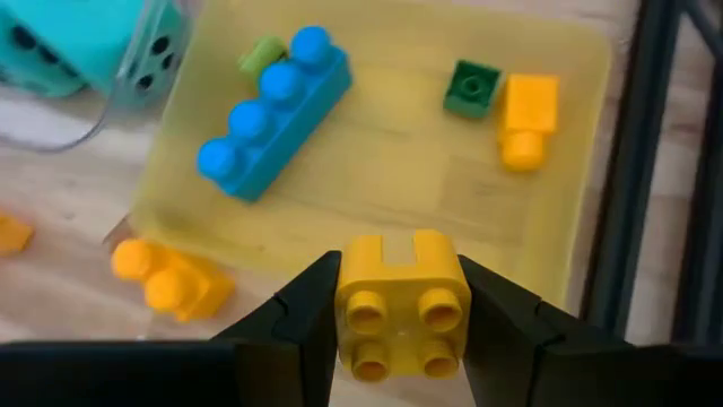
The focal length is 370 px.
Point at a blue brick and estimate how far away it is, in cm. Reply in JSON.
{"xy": [271, 113], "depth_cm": 24.2}
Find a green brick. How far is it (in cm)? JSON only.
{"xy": [471, 87], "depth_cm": 25.8}
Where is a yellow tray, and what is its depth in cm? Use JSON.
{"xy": [394, 158], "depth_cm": 27.6}
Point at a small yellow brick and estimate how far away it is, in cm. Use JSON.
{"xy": [402, 296], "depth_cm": 8.1}
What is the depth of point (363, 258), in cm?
8.8
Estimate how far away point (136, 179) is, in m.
0.304
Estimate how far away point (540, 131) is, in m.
0.235
